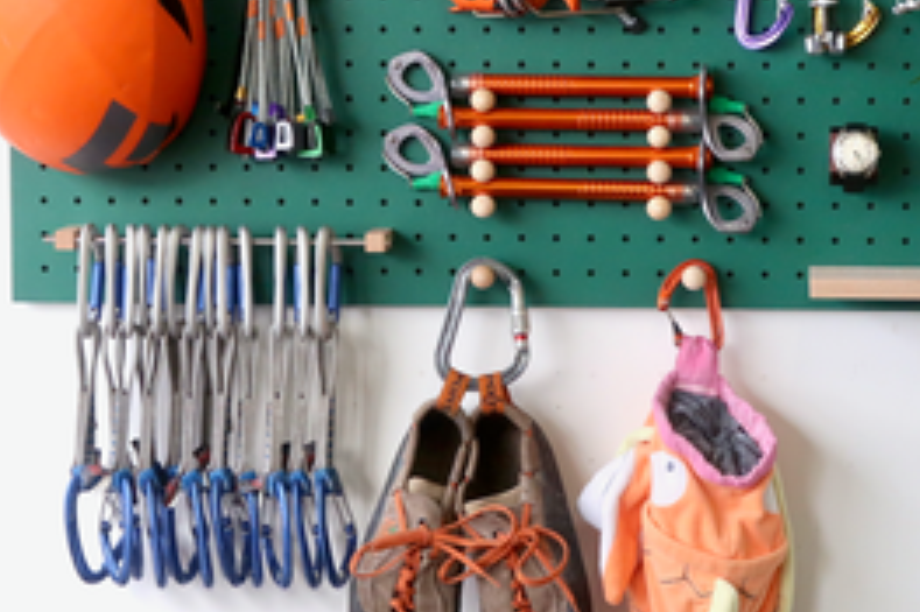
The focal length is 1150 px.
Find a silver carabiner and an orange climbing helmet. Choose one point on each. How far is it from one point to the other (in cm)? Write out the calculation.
Silver carabiner: at (460, 309), depth: about 109.7 cm
Orange climbing helmet: at (89, 33), depth: about 97.2 cm
Difference in the image plane: about 38.9 cm
Depth difference = 109.7 - 97.2 = 12.5 cm
Straight-line distance = sqrt(difference in the image plane^2 + depth difference^2) = sqrt(38.9^2 + 12.5^2) = 40.9 cm
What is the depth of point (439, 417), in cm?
110.4
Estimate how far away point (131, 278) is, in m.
1.080
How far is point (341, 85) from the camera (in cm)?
111.2
